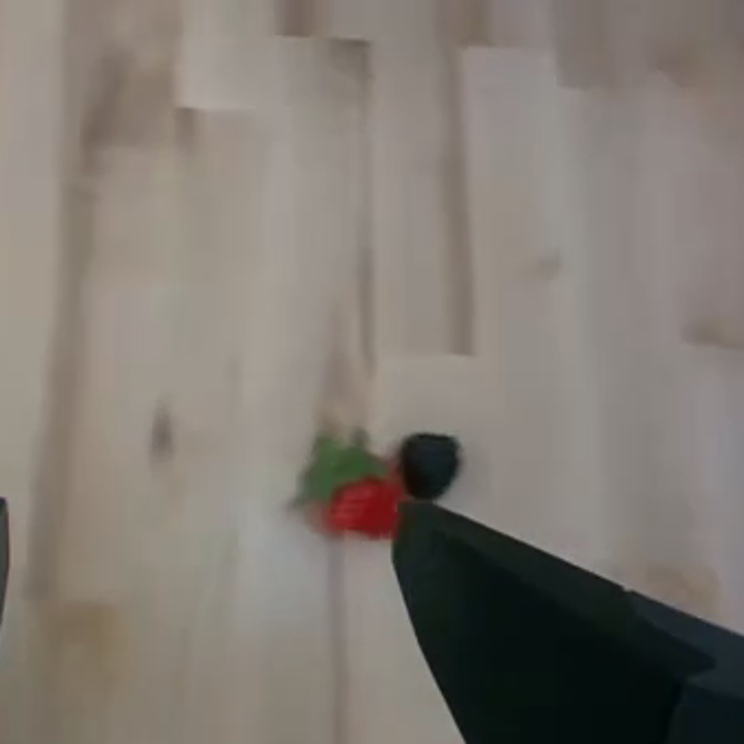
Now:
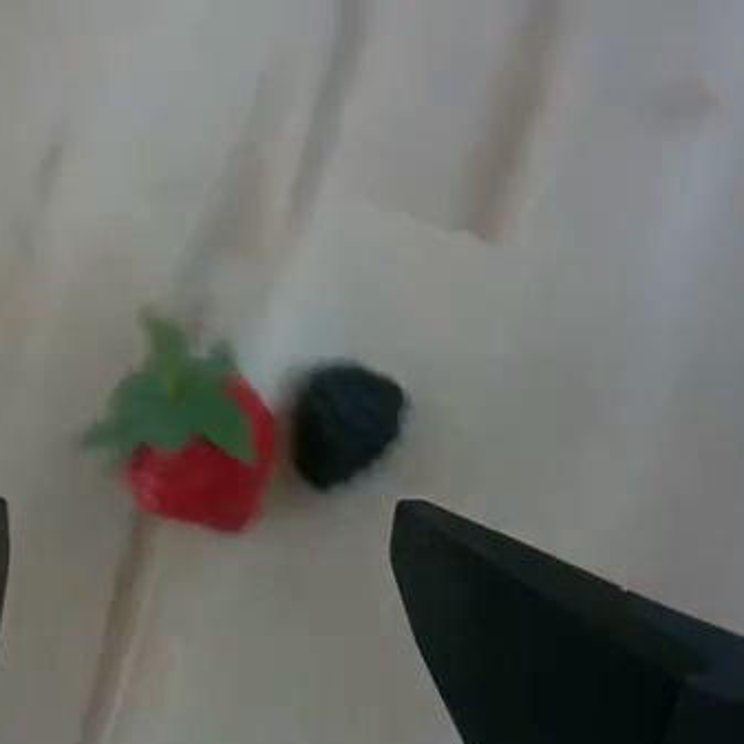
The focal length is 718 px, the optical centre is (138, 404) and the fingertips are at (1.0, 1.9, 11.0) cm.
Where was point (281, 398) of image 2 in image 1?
[392, 456]
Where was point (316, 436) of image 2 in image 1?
[416, 473]
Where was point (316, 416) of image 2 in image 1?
[413, 462]
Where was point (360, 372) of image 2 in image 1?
[430, 435]
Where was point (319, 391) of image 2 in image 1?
[411, 449]
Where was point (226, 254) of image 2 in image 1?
[339, 394]
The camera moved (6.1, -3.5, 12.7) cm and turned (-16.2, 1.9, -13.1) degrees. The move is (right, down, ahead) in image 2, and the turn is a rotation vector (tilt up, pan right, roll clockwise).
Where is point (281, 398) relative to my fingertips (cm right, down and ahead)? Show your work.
Same point in image 1: (392, 456)
Lens distortion: small
With the camera's turn undone = (392, 456) rotated by (16.2, -1.9, 13.1) degrees = (373, 307)
Disparity in x = 373 - 281 = 92 px
Pixels from centre = 373 - 138 = 235 px
Depth = (focal length × move right - pixels from centre × move ahead) / disparity = (718 × 6.1 - 235 × 12.7) / 92 = (4379.8 - 2984.5) / 92 = 1395.3 / 92 = 15.2 cm
Right of the camera = (x - centre x) × depth / focal length = (281 - 138) × 15.2 / 718 = 3.0 cm
Down from the camera = (y - centre y) × depth / focal length = (398 - 404) × 15.2 / 718 = -0.1 cm
Offset = (right, down, depth) - fingertips = (3.0, -0.1, 15.2) - (1.0, 1.9, 11.0) = (2.0, -2.0, 4.2) cm
Is that point where the fingertips would close? no
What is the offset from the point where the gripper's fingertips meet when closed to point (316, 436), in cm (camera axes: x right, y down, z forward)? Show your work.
Same point in image 1: (416, 473)
Lens distortion: small
With the camera's turn undone = (416, 473) rotated by (16.2, -1.9, 13.1) degrees = (390, 329)
Disparity in y = 329 - 436 = -107 px
Pixels from centre = 329 - 404 = -75 px
Depth = (focal length × move down - pixels from centre × move ahead) / disparity = (718 × (-3.5) - (-75) × 12.7) / (-107) = (-2513 - (-952.5)) / (-107) = -1560.5 / (-107) = 14.6 cm
Right of the camera = (x - centre x) × depth / focal length = (316 - 138) × 14.6 / 718 = 3.6 cm
Down from the camera = (y - centre y) × depth / focal length = (436 - 404) × 14.6 / 718 = 0.7 cm
Offset = (right, down, depth) - fingertips = (3.6, 0.7, 14.6) - (1.0, 1.9, 11.0) = (2.6, -1.2, 3.6) cm
Is that point where the fingertips would close? no
